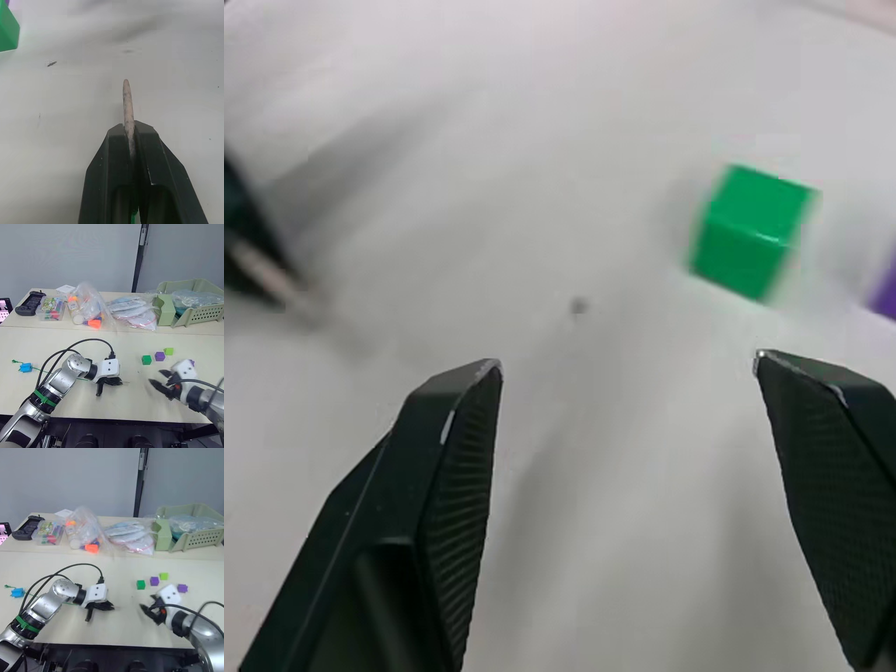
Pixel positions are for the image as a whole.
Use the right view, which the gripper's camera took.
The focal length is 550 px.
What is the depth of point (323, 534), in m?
0.062
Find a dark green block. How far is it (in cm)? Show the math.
Position in the image: (751, 231)
Endpoints: (723, 286), (772, 176)
Size in pixels = sqrt((772 - 723)**2 + (286 - 176)**2) = 120 px
Physical size ~ 3.7 cm
Distance from the camera = focal length * physical size / size in pixels = 550 * 3.7 / 120 = 17.0 cm
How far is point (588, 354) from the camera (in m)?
0.164
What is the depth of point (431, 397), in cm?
7.5
